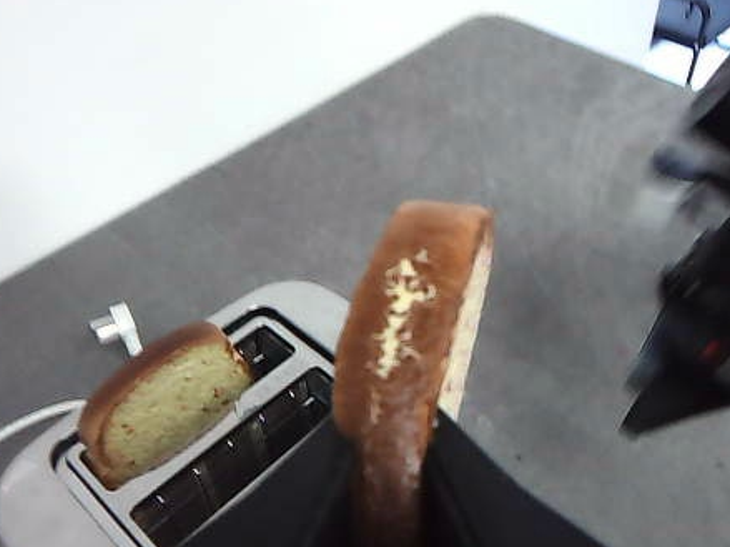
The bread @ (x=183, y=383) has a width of 2.5 in.
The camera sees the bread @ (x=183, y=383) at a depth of 18.1 in.
